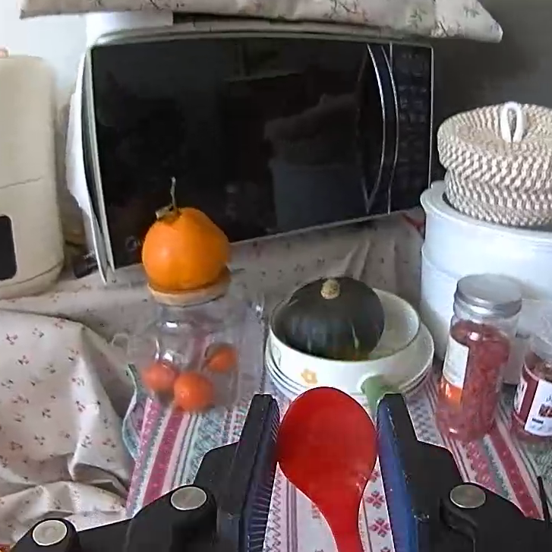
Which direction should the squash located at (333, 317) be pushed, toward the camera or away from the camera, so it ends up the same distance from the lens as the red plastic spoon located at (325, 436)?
toward the camera
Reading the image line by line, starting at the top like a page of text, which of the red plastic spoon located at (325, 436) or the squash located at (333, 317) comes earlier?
the squash
